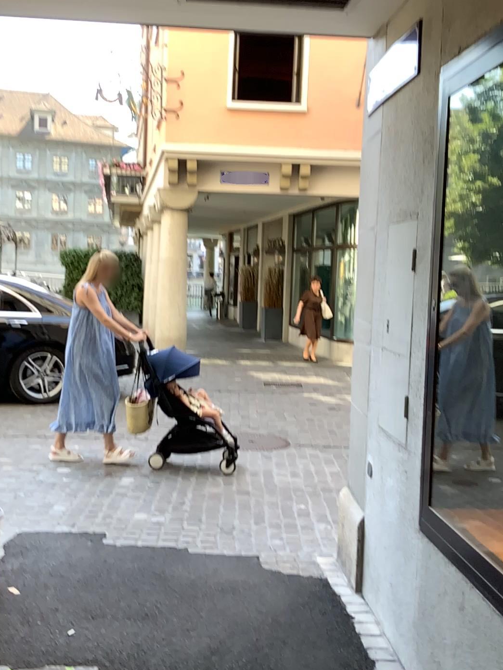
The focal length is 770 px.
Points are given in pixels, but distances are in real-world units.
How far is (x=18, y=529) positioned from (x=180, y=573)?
3.74ft

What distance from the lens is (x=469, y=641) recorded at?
2347 mm

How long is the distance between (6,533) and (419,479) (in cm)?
250

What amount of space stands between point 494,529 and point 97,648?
1.55 m

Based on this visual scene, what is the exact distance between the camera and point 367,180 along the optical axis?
3.55 meters

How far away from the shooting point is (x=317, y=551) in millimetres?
4253

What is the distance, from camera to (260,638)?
3.12 m

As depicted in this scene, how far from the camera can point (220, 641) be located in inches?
121

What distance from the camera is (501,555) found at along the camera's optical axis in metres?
2.32

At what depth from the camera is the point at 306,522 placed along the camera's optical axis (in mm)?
4754

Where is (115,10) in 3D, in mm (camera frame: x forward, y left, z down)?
(3473, 627, -1499)

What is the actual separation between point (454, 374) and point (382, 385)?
544 millimetres

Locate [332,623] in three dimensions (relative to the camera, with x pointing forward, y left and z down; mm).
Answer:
(3277, -336, 1205)

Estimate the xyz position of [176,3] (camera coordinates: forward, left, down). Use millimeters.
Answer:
(3315, 327, -1460)

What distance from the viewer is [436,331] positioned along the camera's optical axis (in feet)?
9.03

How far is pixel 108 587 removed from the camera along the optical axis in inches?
139

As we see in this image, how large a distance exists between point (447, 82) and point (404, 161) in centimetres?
55
